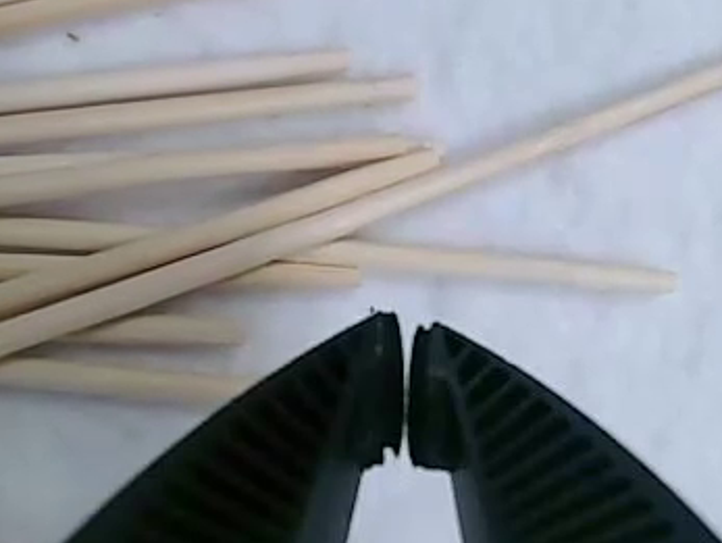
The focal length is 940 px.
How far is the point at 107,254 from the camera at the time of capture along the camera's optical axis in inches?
6.99

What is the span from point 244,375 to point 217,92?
55 millimetres

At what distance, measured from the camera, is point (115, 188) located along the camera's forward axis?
181mm

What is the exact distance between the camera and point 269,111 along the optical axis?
185mm

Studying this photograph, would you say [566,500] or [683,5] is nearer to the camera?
[566,500]

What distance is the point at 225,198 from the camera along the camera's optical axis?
184mm

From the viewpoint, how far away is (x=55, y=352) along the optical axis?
17.9cm

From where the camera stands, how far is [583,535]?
0.295 ft

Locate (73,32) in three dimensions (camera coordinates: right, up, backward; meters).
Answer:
(-0.055, 0.046, -0.188)

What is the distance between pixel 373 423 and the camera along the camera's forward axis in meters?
0.123

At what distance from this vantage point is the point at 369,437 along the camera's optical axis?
0.400 ft

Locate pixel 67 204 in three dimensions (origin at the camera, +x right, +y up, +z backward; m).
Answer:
(-0.054, 0.013, -0.183)

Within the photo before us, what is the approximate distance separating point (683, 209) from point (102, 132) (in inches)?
4.53

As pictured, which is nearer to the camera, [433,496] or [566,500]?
[566,500]

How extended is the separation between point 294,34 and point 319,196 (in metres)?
0.035

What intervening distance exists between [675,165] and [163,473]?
0.418ft

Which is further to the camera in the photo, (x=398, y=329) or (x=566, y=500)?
(x=398, y=329)

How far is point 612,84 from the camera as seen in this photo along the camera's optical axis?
190mm

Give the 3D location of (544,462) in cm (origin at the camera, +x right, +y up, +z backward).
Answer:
(2.0, -2.1, -10.1)

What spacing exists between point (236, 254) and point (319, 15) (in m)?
0.052

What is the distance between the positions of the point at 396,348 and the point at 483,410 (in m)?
0.025

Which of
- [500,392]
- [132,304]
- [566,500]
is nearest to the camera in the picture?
[566,500]

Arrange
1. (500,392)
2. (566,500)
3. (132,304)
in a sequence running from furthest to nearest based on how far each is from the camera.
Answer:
(132,304) > (500,392) > (566,500)
